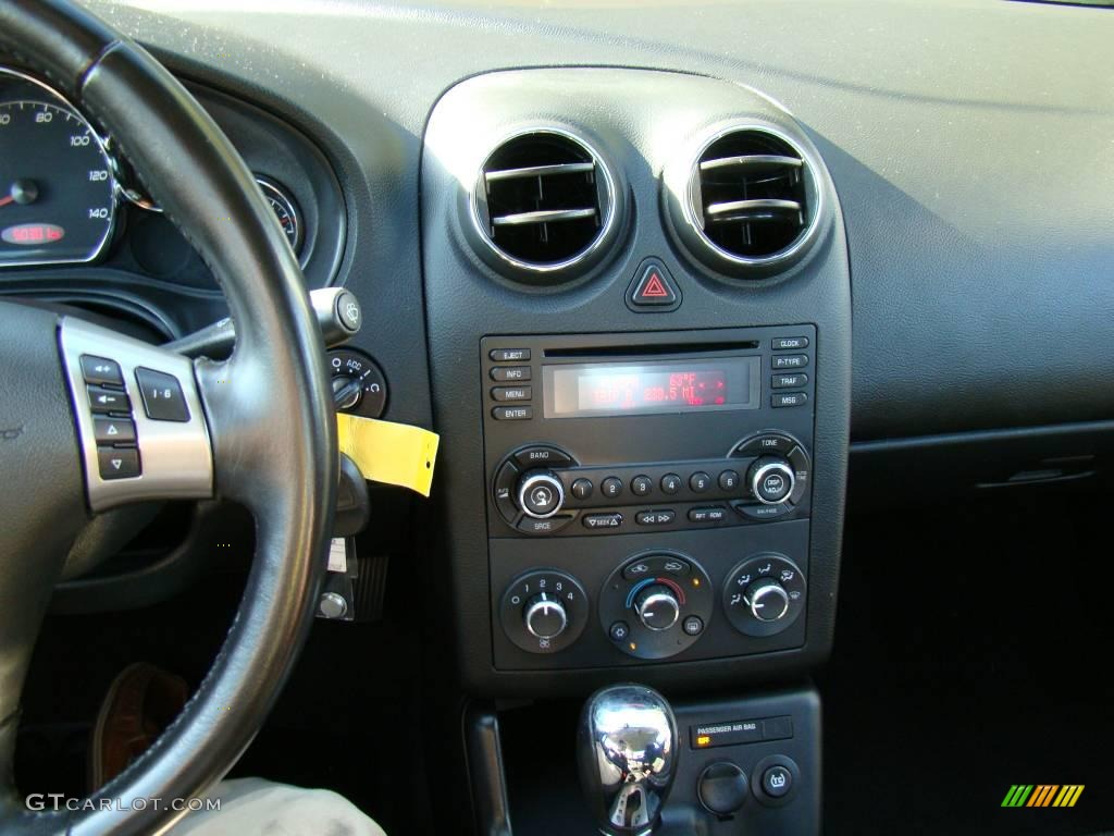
More than 20 millimeters wide: is that true of the yellow tag? Reply YES or NO.

YES

Before I do anything, I need to know how wide the dashboard vent bezel located at <558, 216> is.

93 millimeters

Camera-to-radio display screen range?

1005 millimeters

What would the vent slat located at <540, 171> measure tip to tip?

67 millimeters

Determine the physical width of the air vent located at <544, 200>.

86 millimeters

Estimate depth: the vent slat located at <540, 171>.

975 millimeters

